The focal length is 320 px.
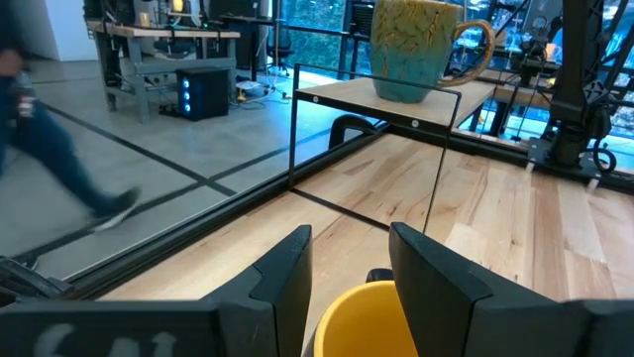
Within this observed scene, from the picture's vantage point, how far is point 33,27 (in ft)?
13.63

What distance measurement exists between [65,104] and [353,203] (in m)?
3.81

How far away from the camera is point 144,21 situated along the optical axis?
2.77 m

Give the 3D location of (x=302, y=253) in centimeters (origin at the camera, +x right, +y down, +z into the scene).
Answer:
(-0.4, 1.8, 8.1)

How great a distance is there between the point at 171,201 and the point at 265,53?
2.93 meters

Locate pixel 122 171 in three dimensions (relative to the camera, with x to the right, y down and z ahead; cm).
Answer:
(-131.1, -7.1, 211.1)

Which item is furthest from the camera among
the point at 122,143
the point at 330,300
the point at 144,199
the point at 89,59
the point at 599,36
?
the point at 89,59

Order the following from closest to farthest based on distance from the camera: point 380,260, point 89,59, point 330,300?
point 330,300, point 380,260, point 89,59

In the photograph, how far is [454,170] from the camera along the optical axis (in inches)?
24.24

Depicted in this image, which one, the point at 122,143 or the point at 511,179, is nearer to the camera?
the point at 511,179

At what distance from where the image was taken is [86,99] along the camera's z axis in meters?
3.35

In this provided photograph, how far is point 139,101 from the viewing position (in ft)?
9.16

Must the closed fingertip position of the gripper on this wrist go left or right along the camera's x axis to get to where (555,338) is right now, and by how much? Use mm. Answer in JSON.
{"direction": "right", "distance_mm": 20}

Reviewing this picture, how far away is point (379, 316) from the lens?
0.569 ft

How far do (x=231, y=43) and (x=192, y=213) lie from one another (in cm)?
234.8

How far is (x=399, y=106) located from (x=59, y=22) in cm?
536.7

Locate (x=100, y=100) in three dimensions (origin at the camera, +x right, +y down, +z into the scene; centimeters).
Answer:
(-234.0, -86.3, 338.7)

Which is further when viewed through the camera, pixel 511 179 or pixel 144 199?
pixel 144 199

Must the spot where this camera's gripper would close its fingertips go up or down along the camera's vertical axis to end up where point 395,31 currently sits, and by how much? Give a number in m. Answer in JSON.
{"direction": "up", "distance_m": 0.185}

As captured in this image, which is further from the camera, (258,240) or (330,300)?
(258,240)

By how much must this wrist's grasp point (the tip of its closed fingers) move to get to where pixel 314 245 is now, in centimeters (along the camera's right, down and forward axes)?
(-1.7, 5.3, 25.6)

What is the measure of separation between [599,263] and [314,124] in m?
2.93

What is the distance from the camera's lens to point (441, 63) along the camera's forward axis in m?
0.37

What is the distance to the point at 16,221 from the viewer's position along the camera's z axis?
1585mm

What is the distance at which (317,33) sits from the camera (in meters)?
3.97

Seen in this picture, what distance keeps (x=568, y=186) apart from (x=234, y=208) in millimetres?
606

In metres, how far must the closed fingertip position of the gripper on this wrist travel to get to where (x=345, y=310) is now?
0.07
